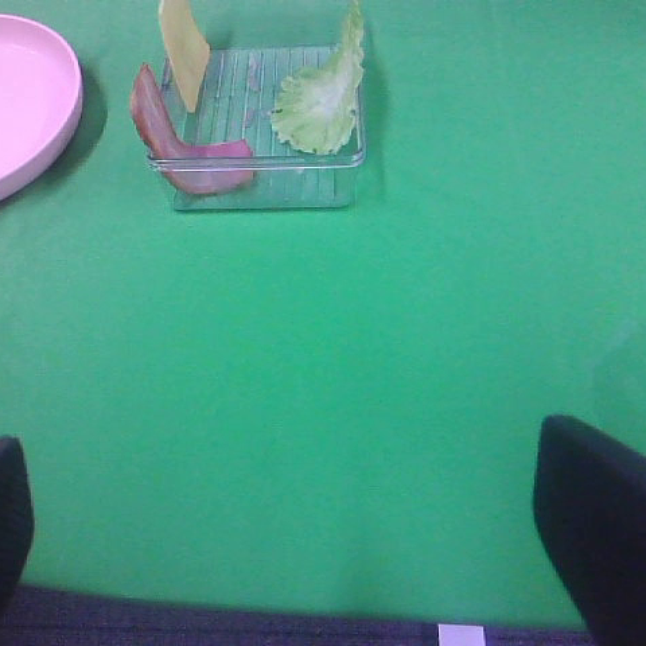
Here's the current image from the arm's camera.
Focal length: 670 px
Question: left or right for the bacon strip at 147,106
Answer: left

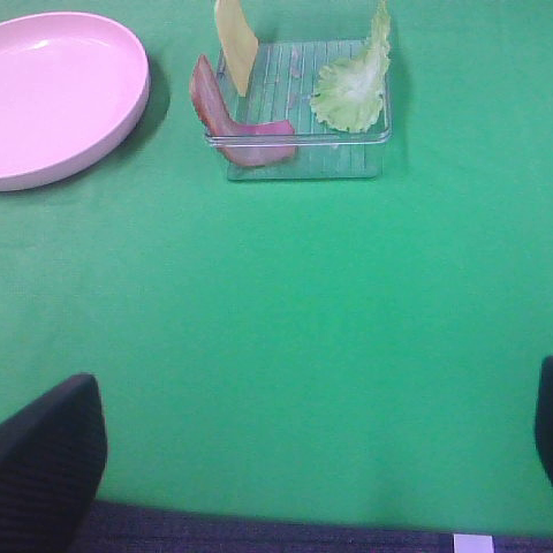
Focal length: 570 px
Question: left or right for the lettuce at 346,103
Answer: right

